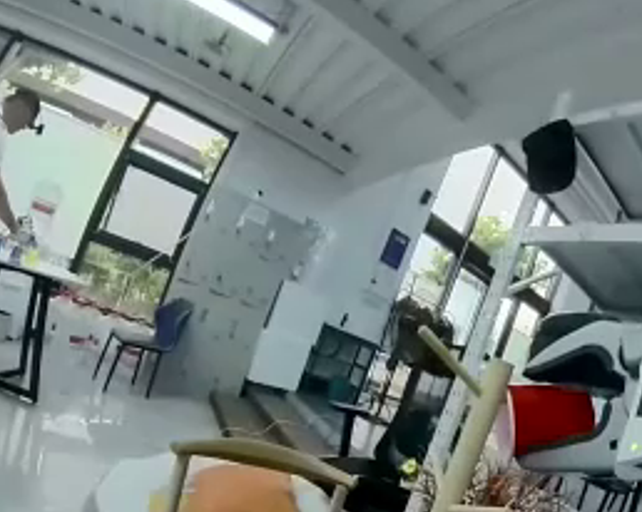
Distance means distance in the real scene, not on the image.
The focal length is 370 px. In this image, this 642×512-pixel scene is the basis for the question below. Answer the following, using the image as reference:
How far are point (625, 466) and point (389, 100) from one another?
10.960 feet

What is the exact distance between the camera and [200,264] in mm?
3394

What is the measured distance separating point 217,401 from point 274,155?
2423mm

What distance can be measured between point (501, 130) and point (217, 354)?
9.494ft

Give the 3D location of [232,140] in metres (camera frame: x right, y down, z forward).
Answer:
(-0.906, -1.177, 4.053)

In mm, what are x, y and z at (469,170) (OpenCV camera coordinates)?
(2045, -1320, 5265)

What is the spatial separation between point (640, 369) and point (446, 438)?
0.855 meters

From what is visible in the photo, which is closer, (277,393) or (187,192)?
(277,393)

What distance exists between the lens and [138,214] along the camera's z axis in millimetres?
3814

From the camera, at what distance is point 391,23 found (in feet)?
7.730

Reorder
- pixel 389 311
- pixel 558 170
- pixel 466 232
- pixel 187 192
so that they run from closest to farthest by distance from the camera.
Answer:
1. pixel 558 170
2. pixel 187 192
3. pixel 389 311
4. pixel 466 232

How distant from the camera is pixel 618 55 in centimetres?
159.8

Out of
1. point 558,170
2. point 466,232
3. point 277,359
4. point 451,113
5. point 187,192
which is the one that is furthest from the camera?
point 466,232

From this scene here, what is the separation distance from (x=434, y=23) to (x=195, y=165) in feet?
8.739

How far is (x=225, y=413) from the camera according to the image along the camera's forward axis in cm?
281.0

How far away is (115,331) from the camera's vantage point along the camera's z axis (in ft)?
9.682

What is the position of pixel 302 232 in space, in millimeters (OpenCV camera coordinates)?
(-180, -228, 3785)

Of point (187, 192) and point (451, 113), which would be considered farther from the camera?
point (187, 192)

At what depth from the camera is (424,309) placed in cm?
448.3

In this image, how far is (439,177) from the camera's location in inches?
189.78

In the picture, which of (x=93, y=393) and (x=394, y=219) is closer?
(x=93, y=393)

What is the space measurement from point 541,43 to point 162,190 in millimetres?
3429

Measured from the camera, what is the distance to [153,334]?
322.6 centimetres
